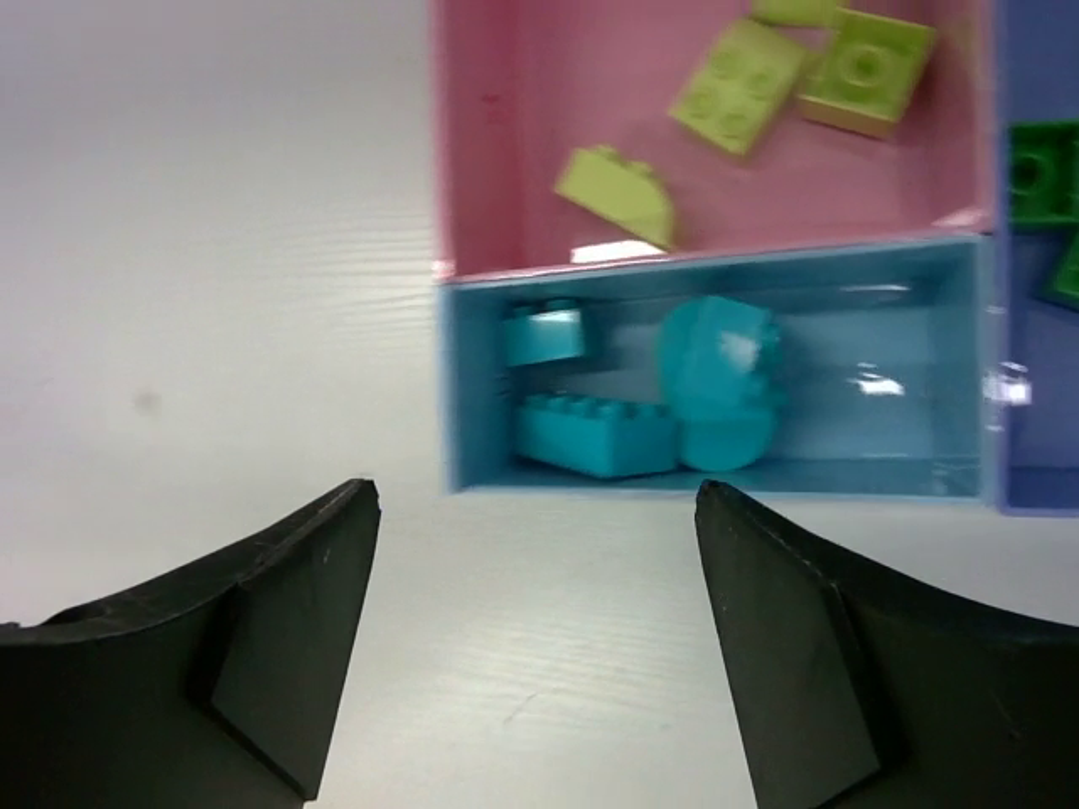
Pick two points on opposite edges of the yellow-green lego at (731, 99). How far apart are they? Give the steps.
True size ≈ 4.5 cm
Edges: (705, 138), (778, 32)
Size in pixels = √((778 − 705)² + (138 − 32)²) = 129 px
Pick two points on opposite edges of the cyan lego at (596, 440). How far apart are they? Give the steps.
True size ≈ 2.7 cm
Edges: (592, 475), (601, 400)
Size in pixels = √((601 − 592)² + (475 − 400)²) = 76 px
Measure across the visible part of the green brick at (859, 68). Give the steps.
True size ≈ 3.2 cm
Edges: (825, 54), (913, 92)
Size in pixels = √((913 − 825)² + (92 − 54)²) = 96 px
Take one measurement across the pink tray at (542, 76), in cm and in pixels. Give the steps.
True size ≈ 16.6 cm
Edges: (440, 139), (992, 139)
Size in pixels = 992 − 440 = 552 px
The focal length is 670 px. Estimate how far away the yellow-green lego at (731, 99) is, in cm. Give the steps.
Depth = focal length × true size / size in pixels = 670 × 4.5 / 129 = 23.4 cm
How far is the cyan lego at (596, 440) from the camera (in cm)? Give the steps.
Depth = focal length × true size / size in pixels = 670 × 2.7 / 76 = 23.8 cm
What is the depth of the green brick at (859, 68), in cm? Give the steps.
Depth = focal length × true size / size in pixels = 670 × 3.2 / 96 = 22.3 cm
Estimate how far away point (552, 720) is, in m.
0.30
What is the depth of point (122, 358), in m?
0.39
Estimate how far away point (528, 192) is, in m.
0.29
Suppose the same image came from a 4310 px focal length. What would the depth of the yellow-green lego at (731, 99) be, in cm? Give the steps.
Depth = focal length × true size / size in pixels = 4310 × 4.5 / 129 = 150.3 cm
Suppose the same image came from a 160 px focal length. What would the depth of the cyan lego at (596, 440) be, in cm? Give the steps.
Depth = focal length × true size / size in pixels = 160 × 2.7 / 76 = 5.7 cm
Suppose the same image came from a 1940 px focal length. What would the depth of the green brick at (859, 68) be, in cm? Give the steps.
Depth = focal length × true size / size in pixels = 1940 × 3.2 / 96 = 64.7 cm
